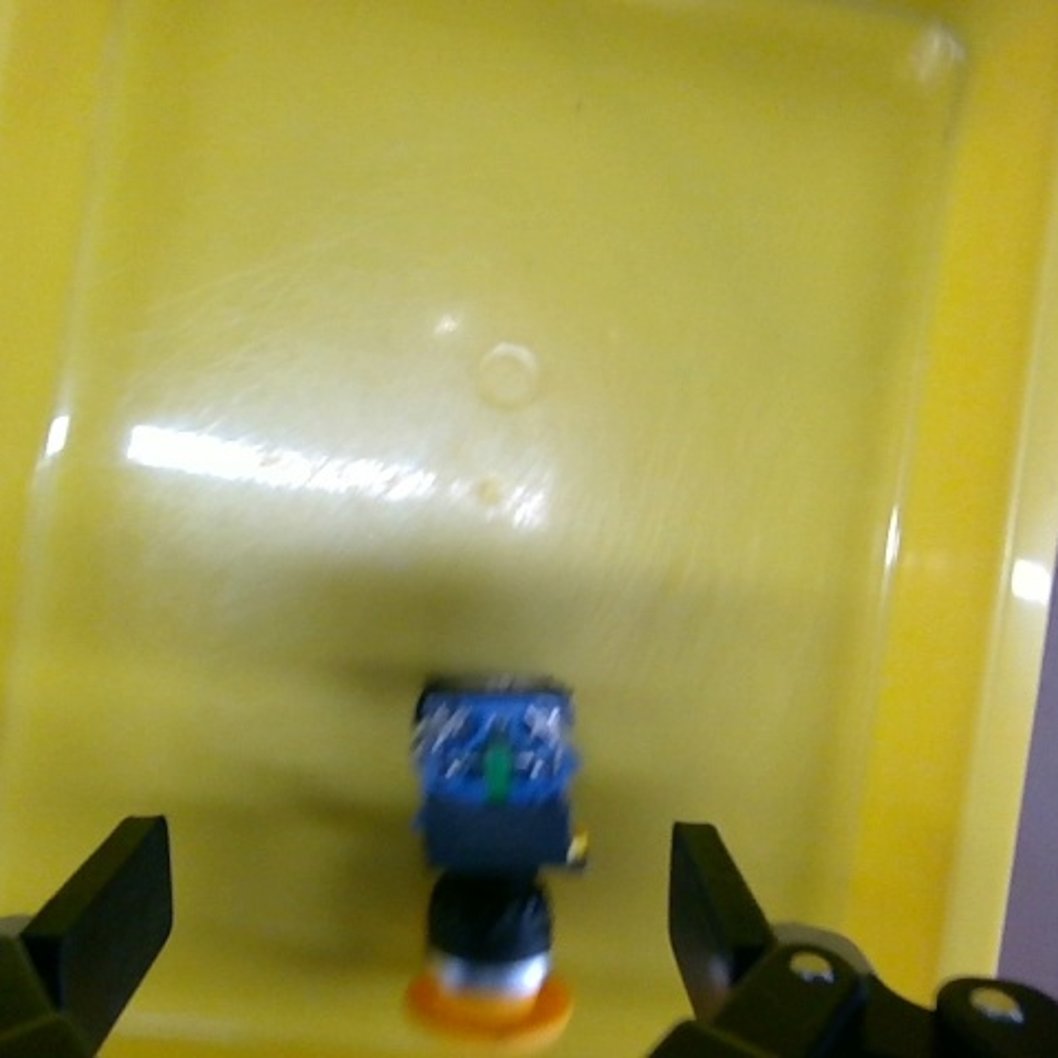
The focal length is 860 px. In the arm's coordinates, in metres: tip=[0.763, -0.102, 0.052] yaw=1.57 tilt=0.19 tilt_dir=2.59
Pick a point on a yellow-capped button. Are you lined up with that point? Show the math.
Yellow-capped button: pixel (494, 823)
Going straight down, the gripper lands at: (423, 809)
Offset right in the image ≈ 0.015 m
Offset up in the image ≈ -0.003 m
Image right, in the arm's axes = (cos(yaw), sin(yaw)) = (cos(1.57), sin(1.57)) = (0.001, 1.000)
Image up, in the arm's axes = (-sin(yaw), cos(yaw)) = (-1.000, 0.001)
Move = offset right × image right + offset up × image up = 0.015 × (0.001, 1.000) + (-0.003) × (-1.000, 0.001) = (0.003, 0.015) m
Goal = tip + move = (0.763, -0.102) + (0.003, 0.015) = (0.766, -0.087) m
Distance to move = √(0.003² + 0.015²) = 0.015 m
Lined up (within 0.02 m)? 0.015 < 0.02, so yes
